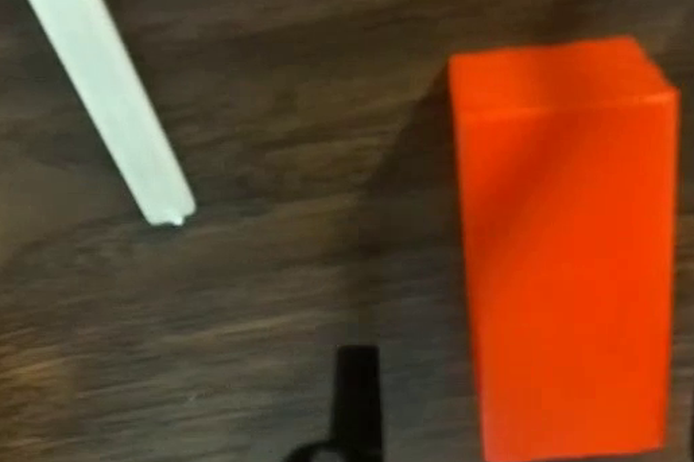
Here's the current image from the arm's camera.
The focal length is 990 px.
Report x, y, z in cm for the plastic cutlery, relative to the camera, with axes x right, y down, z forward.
(-4.5, -4.1, 15.2)
